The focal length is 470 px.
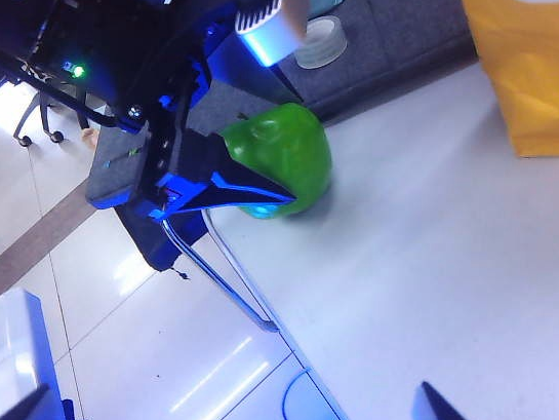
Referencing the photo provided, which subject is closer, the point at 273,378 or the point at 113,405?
the point at 273,378

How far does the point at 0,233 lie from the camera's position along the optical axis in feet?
8.144

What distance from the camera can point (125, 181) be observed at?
43.3cm

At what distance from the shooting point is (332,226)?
0.319 meters

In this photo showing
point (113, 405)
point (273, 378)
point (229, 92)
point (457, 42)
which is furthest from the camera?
point (113, 405)

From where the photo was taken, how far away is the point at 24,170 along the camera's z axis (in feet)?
9.212

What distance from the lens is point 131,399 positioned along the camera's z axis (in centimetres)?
139.4

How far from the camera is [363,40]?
38.5 centimetres

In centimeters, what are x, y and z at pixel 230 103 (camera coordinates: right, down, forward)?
(-4.5, -9.8, 43.0)

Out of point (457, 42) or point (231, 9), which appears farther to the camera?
point (457, 42)

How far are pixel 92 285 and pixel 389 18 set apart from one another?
5.601ft

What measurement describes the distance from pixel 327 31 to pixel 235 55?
0.415 feet

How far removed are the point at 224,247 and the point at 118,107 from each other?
0.153 metres

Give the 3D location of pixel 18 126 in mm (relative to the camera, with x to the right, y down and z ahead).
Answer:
(-1760, -561, 3168)

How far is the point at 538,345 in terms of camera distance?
217mm

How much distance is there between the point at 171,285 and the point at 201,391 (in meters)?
0.417

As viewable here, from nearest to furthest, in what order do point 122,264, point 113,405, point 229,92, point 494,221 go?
point 494,221
point 229,92
point 113,405
point 122,264

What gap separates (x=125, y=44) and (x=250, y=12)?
0.230 feet

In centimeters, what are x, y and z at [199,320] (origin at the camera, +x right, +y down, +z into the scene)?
(-24.6, 34.1, 143.9)

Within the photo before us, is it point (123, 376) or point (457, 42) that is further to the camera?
point (123, 376)

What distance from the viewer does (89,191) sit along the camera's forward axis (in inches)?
18.08

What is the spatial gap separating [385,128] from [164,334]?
4.253 feet

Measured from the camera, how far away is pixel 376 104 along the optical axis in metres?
0.368
